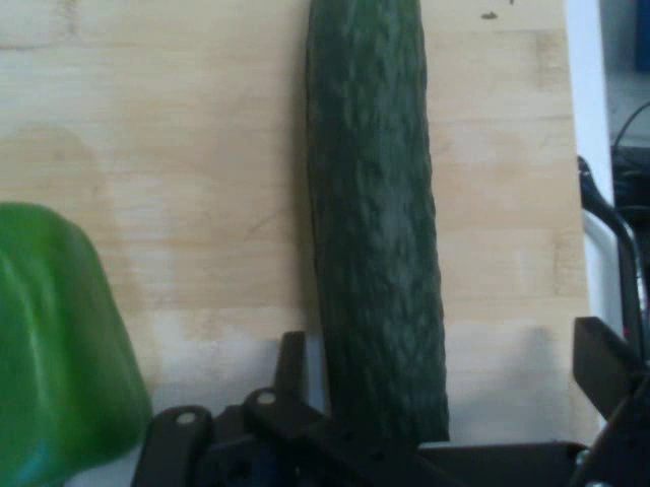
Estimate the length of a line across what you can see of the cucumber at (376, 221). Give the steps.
Physical size ≈ 3.5 cm
Opposite edges: (313, 226), (433, 218)
Apparent size = √((433 - 313)² + (226 - 218)²) = 120 px
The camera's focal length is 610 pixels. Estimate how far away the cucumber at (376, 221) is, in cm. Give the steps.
Depth = focal length · physical size / apparent size = 610 · 3.5 / 120 = 17.8 cm
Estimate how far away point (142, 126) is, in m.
0.22
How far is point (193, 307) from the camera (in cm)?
20.7
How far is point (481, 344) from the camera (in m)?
0.21
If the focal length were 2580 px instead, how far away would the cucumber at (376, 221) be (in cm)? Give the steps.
Depth = focal length · physical size / apparent size = 2580 · 3.5 / 120 = 75.2 cm
